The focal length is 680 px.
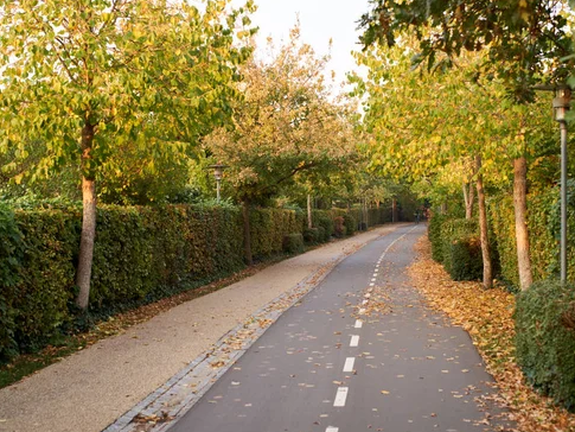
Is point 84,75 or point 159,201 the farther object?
point 159,201

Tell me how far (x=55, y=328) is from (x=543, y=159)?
11.4 metres

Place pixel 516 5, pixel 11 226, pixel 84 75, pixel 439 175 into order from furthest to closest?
pixel 439 175 > pixel 84 75 > pixel 11 226 > pixel 516 5

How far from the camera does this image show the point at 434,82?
540 inches

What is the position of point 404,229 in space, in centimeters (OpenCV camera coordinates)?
(1282, 149, 7387)

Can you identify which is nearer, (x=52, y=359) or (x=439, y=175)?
(x=52, y=359)

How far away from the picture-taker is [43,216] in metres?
12.3

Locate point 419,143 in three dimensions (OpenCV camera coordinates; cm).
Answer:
(270, -150, 1389)

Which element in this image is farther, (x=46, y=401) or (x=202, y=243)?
(x=202, y=243)

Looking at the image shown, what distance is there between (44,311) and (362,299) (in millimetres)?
8791

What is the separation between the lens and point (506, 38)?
24.0 feet

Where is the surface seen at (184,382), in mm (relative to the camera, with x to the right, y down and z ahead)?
(-1413, 2283, 9283)

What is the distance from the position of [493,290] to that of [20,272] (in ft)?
42.0

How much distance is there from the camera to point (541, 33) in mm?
8014

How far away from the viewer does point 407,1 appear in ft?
23.1

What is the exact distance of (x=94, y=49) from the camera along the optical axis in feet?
39.5

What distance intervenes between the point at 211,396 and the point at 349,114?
23663 millimetres

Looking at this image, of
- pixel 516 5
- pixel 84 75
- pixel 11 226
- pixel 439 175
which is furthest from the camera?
pixel 439 175

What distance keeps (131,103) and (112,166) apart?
7.70ft

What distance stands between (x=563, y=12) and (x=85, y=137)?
937 centimetres

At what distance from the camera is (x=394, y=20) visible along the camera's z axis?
23.5 feet

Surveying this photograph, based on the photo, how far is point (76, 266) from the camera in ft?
44.6

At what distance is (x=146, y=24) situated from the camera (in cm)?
1274
